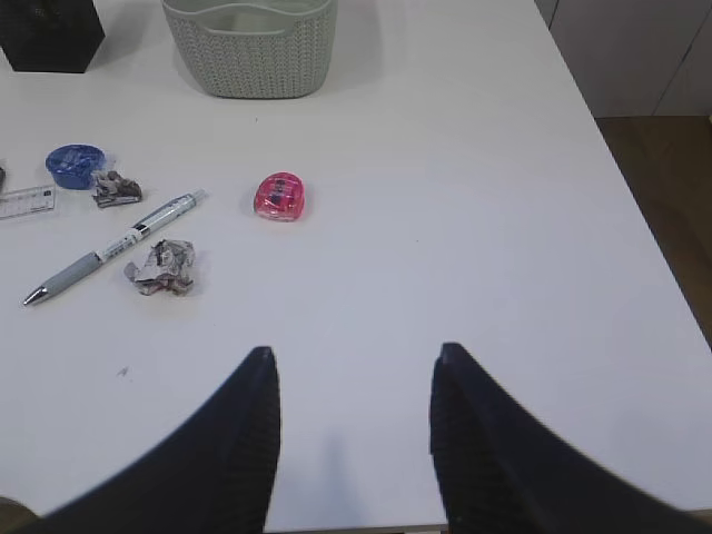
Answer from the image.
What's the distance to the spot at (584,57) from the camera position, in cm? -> 140.7
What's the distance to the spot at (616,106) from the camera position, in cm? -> 153.9
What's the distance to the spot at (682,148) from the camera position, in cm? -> 152.1
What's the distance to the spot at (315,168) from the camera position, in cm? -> 47.2
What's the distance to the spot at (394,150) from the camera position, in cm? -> 48.8
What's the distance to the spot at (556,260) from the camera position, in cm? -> 41.3
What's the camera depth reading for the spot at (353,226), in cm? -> 43.1
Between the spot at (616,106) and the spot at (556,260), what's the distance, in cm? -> 132.7
